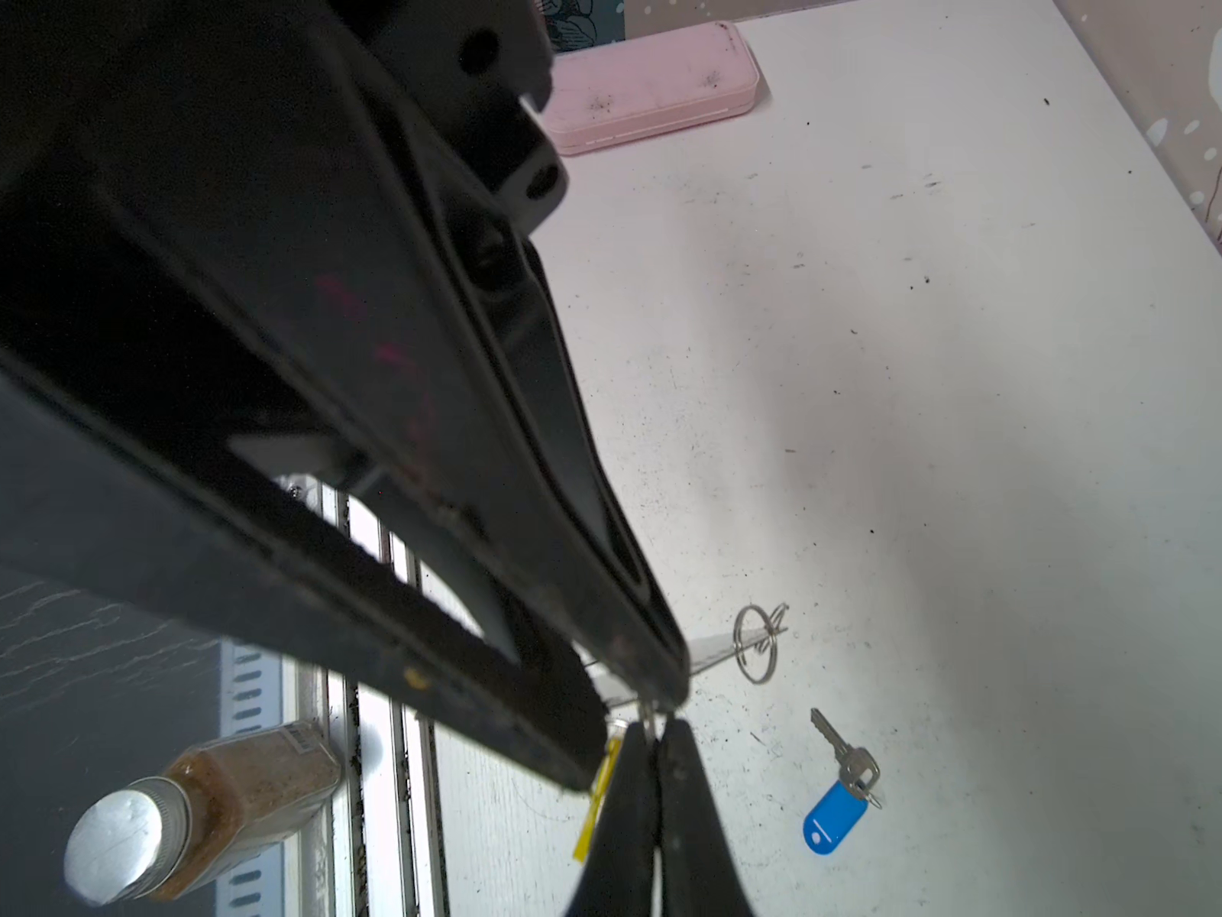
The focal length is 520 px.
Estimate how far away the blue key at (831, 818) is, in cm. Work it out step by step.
Physical span ≈ 4.0 cm
Opposite edges: (809, 846), (852, 795)
Span in pixels = √((852 − 809)² + (846 − 795)²) = 67 px
Distance = focal length × physical span / span in pixels = 520 × 4.0 / 67 = 31.0 cm
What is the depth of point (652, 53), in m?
0.487
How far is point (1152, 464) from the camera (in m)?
0.392
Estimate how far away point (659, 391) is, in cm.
41.2
